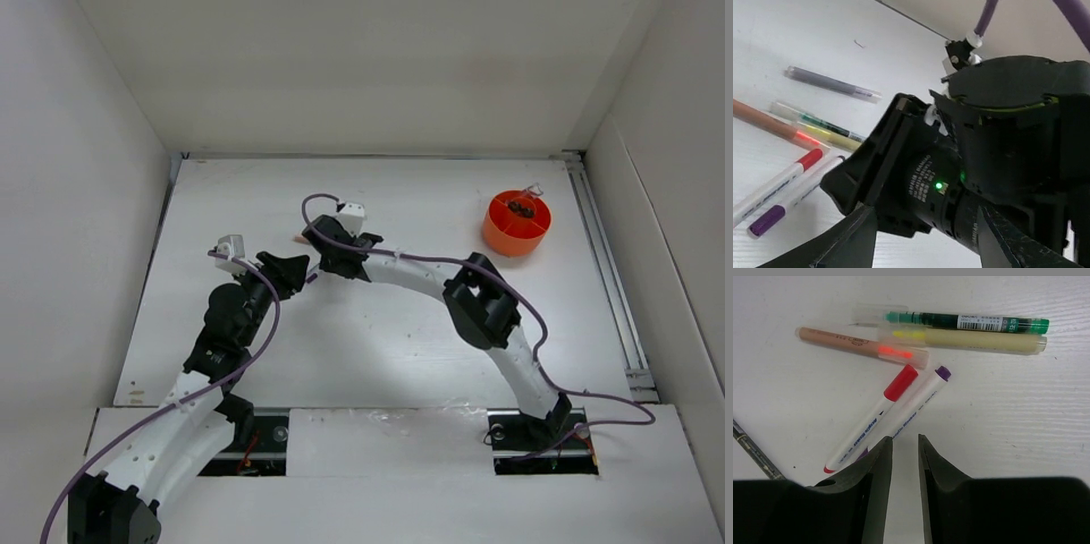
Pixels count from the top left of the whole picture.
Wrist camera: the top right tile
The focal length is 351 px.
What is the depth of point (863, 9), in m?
0.540
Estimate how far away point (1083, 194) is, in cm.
15.9
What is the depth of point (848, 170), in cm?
28.6
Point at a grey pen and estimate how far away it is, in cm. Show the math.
Location: (834, 84)
Opposite edges: (785, 70), (880, 99)
Span in the image = √((880 - 785)² + (99 - 70)²) = 99 px
Actual span ≈ 12.1 cm
Distance from the camera = focal length · actual span / span in the image = 351 · 12.1 / 99 = 42.9 cm
